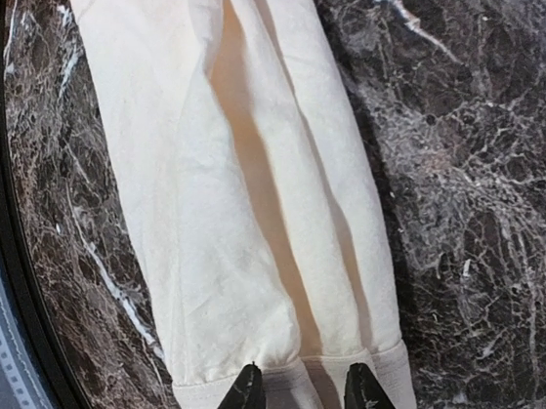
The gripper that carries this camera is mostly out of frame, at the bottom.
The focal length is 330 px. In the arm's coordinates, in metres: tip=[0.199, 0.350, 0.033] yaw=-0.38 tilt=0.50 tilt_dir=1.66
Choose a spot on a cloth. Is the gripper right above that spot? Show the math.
Cloth: at (248, 195)
Where the gripper would land: (304, 395)
Error right in the image ≈ -0.016 m
Error up in the image ≈ 0.061 m
Image right, in the arm's axes = (cos(yaw), sin(yaw)) = (cos(-0.38), sin(-0.38)) = (0.929, -0.371)
Image up, in the arm's axes = (-sin(yaw), cos(yaw)) = (0.371, 0.929)
Move = error right * image right + error up * image up = -0.016 * (0.929, -0.371) + 0.061 * (0.371, 0.929) = (0.008, 0.063) m
Target = tip + move = (0.199, 0.350) + (0.008, 0.063) = (0.207, 0.413) m
Length of the move = sqrt(0.008^2 + 0.063^2) = 0.064 m
Lined up (within 0.02 m)? 0.064 >= 0.02, so no
